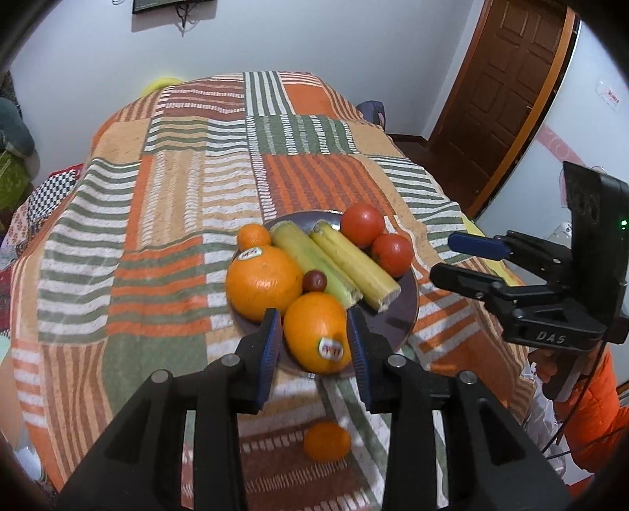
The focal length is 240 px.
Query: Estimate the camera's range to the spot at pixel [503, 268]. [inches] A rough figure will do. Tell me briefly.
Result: 15 inches or so.
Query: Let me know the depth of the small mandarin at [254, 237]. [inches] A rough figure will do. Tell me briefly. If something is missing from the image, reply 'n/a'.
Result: 9 inches or so.
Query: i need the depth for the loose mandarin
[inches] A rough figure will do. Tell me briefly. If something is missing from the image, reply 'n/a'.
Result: Depth: 5 inches.
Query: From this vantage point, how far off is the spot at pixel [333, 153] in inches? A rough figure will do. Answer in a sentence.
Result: That's 17 inches.
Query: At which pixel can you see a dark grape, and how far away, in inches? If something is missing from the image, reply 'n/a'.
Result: [315, 280], 7 inches
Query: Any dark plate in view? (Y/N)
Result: Y.
